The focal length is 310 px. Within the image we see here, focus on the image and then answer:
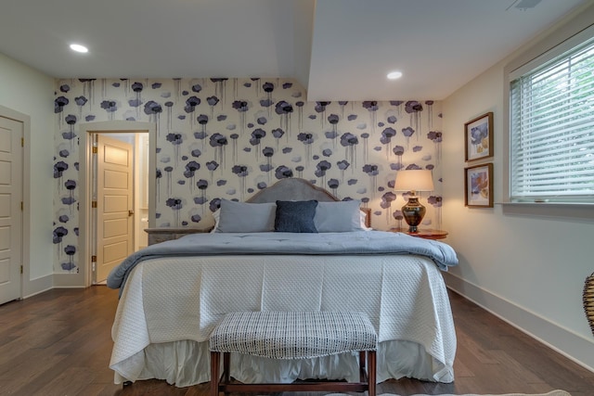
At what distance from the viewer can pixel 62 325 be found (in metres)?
2.56

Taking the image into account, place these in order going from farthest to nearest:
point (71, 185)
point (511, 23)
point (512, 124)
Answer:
point (71, 185) > point (512, 124) > point (511, 23)

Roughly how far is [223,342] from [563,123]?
8.55ft

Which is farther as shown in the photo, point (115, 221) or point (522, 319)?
point (115, 221)

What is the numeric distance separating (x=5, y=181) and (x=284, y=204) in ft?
9.28

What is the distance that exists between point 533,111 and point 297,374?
8.46ft

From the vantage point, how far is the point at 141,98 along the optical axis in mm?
3738

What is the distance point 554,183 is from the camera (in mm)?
2234

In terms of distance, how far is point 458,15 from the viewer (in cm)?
201

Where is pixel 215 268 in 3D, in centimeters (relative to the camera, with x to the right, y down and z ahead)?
(-45, 40, 174)

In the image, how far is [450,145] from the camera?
3611 mm

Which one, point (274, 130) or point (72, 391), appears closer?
point (72, 391)

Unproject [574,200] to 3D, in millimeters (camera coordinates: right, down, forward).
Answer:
(1838, 18, 2051)

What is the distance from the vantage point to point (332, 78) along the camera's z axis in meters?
3.06

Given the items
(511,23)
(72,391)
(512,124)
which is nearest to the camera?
(72,391)

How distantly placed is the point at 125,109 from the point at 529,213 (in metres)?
4.26

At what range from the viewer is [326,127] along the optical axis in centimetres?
378

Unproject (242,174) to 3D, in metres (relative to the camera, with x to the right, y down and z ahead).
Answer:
(-0.65, -0.28, 3.74)

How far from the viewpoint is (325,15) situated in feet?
6.52

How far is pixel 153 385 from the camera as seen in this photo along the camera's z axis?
1.73 meters

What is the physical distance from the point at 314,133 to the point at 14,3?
2.82 meters

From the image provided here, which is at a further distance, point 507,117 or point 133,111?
point 133,111

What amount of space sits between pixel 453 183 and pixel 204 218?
2940mm
